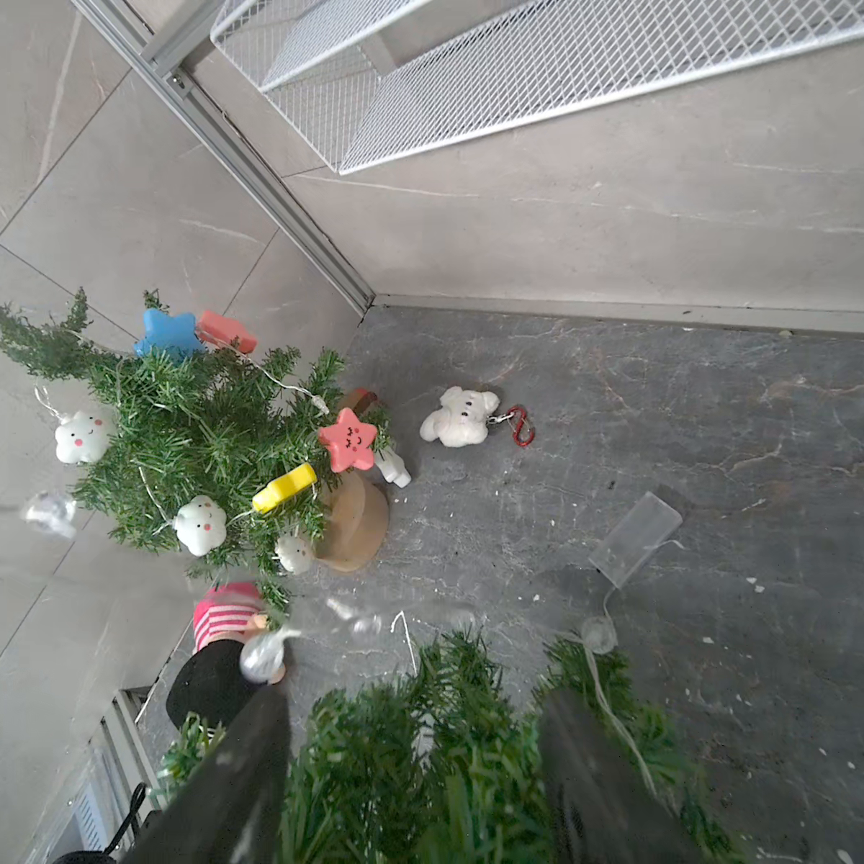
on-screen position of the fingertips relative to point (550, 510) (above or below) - below
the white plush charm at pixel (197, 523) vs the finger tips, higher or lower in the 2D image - higher
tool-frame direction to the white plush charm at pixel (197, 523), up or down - down
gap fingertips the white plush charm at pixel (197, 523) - 36 cm
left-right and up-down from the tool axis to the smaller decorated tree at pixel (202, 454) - 18 cm to the left, 11 cm down
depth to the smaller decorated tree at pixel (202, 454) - 40 cm
